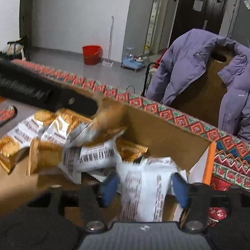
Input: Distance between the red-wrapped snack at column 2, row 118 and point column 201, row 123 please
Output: 0.390 m
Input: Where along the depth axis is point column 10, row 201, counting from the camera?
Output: 0.164 m
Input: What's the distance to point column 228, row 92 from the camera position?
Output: 0.723 m
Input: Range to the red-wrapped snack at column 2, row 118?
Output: 0.239 m
